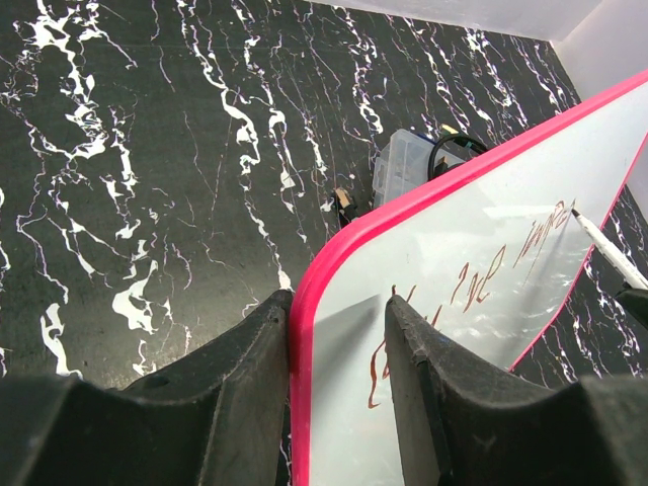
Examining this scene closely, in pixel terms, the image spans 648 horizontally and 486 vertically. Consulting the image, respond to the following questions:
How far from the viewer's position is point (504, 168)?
0.567ft

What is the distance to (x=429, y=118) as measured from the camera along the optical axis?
586 mm

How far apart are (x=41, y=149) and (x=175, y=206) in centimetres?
10.8

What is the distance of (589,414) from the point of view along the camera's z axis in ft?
0.103

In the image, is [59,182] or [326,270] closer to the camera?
[326,270]

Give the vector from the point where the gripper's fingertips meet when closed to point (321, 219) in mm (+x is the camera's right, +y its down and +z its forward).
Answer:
(-7, -43, 294)

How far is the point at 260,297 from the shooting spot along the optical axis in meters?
0.384

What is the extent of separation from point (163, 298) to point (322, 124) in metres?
0.261

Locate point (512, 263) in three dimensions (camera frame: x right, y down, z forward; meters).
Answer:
(0.110, 0.012, 0.249)

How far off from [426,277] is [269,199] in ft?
0.905

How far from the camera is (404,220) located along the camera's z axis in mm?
135

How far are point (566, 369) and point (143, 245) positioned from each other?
1.623 feet

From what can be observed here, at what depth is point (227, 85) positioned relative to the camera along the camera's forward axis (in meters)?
0.455

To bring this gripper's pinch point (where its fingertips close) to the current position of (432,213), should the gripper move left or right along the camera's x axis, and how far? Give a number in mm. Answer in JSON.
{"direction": "right", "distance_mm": 32}

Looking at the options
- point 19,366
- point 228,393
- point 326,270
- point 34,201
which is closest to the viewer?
point 228,393

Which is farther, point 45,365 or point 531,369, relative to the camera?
point 531,369

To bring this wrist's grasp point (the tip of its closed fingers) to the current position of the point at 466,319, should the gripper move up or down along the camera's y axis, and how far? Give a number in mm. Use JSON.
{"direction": "down", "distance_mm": 23}

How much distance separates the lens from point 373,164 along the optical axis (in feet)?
1.659

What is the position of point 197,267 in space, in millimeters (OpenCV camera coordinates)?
(-105, 21, 370)

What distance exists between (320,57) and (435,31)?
9.90 inches

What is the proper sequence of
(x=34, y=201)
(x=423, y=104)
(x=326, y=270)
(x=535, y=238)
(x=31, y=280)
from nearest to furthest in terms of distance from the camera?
(x=326, y=270) → (x=535, y=238) → (x=31, y=280) → (x=34, y=201) → (x=423, y=104)

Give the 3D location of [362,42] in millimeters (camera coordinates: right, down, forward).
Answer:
(53, -268, 583)

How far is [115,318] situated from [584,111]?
33.0 cm

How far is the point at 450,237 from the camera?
0.166m

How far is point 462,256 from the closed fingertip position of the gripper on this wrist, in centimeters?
6.7

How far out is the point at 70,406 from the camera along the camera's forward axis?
0.035m

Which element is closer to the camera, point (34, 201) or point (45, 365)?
point (45, 365)
